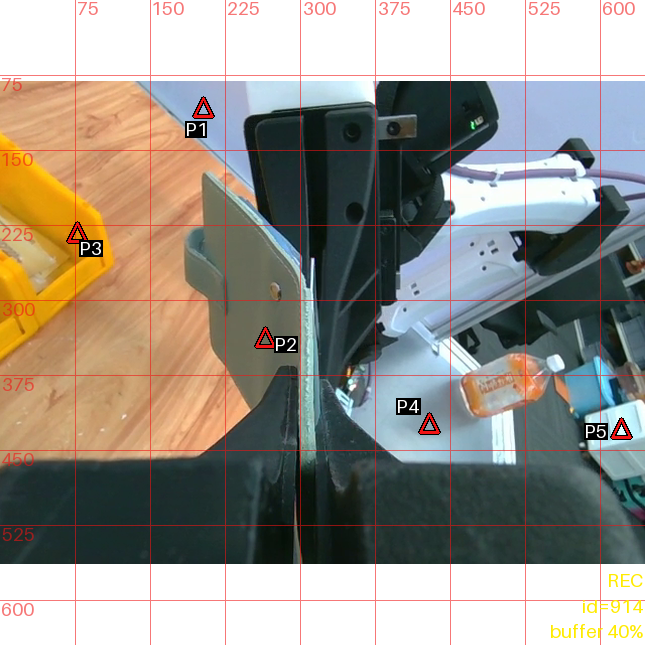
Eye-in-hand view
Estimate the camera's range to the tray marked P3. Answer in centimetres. 47.1 cm
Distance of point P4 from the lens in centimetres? 82.7 cm
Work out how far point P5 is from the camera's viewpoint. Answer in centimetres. 335.5 cm
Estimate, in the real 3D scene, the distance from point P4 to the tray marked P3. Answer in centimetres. 66.0 cm
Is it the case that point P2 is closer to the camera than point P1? Yes
